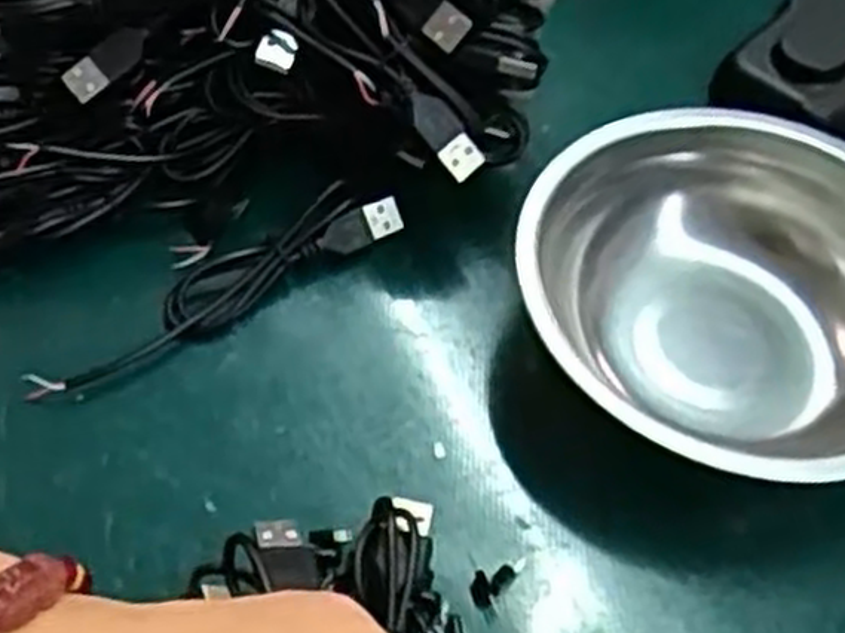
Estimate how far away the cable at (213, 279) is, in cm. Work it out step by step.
Edge pixels: (21, 378), (400, 207)
Real span ~ 13.6 cm
Span in the image = sqrt((400 - 21)**2 + (378 - 207)**2) = 416 px
Focal length ~ 1090 px
Distance = focal length * real span / span in the image = 1090 * 13.6 / 416 = 35.6 cm
